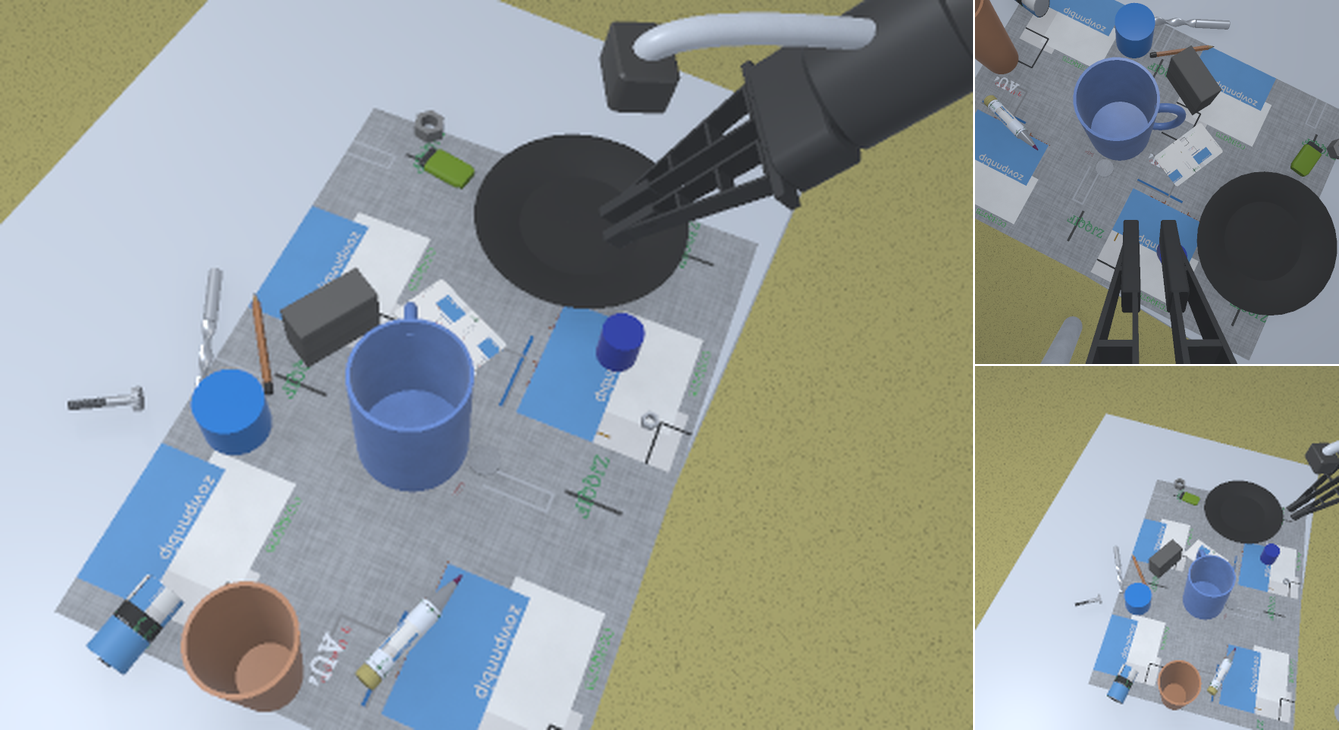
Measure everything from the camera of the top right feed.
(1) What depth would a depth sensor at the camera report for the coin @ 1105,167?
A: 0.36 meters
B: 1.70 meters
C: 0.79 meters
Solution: A
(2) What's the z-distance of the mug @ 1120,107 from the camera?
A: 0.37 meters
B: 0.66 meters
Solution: A
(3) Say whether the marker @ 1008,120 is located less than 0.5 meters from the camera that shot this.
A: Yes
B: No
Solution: A
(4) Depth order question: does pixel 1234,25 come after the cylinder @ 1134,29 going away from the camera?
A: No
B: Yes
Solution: B
